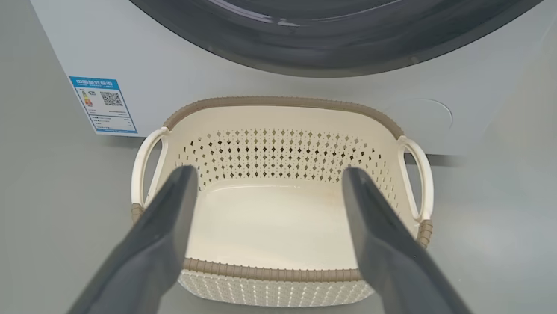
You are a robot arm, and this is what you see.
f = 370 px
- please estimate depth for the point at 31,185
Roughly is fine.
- 53 centimeters.
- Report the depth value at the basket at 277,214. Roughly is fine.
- 51 centimeters.
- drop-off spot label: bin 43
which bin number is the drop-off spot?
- bin 43
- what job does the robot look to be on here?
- Probably handling laundry
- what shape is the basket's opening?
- Rounded rectangle
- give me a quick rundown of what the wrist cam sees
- An empty cream basket with perforated sides, brown trim and two handles sits on a grey floor in front of a white washing machine. The machine has a dark round door at the top of the view and a blue and white sticker at lower left. Two dark, blurry gripper fingers reach in from the bottom.
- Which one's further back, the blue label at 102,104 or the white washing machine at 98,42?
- The blue label.
